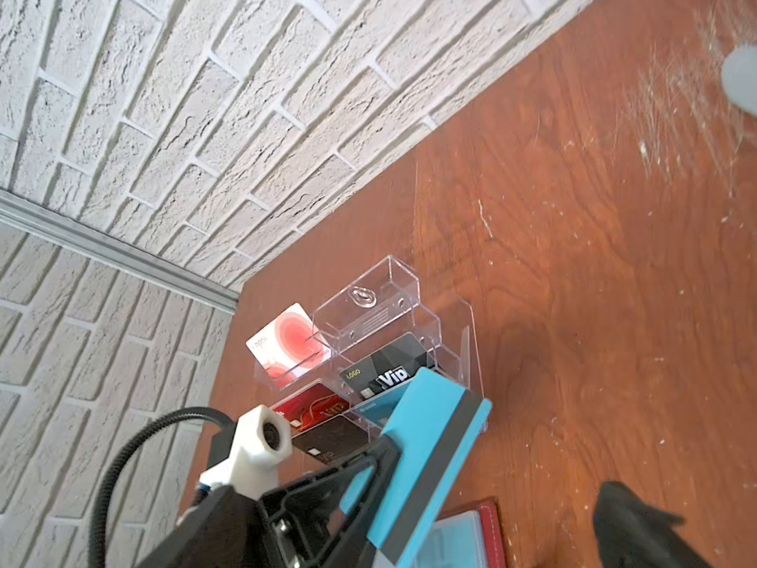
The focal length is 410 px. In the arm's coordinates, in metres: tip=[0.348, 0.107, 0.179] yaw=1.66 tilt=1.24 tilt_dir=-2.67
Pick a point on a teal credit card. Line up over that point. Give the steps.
Teal credit card: pixel (426, 453)
Spot straight below the gripper: (687, 539)
Gap right in the image ≈ -0.083 m
Gap up in the image ≈ 0.037 m
Image right, in the arm's axes = (cos(yaw), sin(yaw)) = (cos(1.66), sin(1.66)) = (-0.089, 0.996)
Image up, in the arm's axes = (-sin(yaw), cos(yaw)) = (-0.996, -0.089)
Move = gap right · image right + gap up · image up = -0.083 · (-0.089, 0.996) + 0.037 · (-0.996, -0.089) = (-0.029, -0.086) m
Goal = tip + move = (0.348, 0.107) + (-0.029, -0.086) = (0.319, 0.021) m
Length of the move = √((-0.029)² + (-0.086)²) = 0.091 m
Lined up before the move (within 0.02 m)? 0.091 ≥ 0.02, so no
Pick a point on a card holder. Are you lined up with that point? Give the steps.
Card holder: pixel (494, 547)
Spot straight below the gripper: (687, 539)
Gap right in the image ≈ -0.109 m
Gap up in the image ≈ 0.000 m
Image right, in the arm's axes = (cos(yaw), sin(yaw)) = (cos(1.66), sin(1.66)) = (-0.089, 0.996)
Image up, in the arm's axes = (-sin(yaw), cos(yaw)) = (-0.996, -0.089)
Move = gap right · image right + gap up · image up = -0.109 · (-0.089, 0.996) + 0.000 · (-0.996, -0.089) = (0.010, -0.109) m
Goal = tip + move = (0.348, 0.107) + (0.010, -0.109) = (0.358, -0.002) m
Length of the move = √(0.010² + (-0.109)²) = 0.109 m
Lined up (within 0.02 m)? 0.109 ≥ 0.02, so no
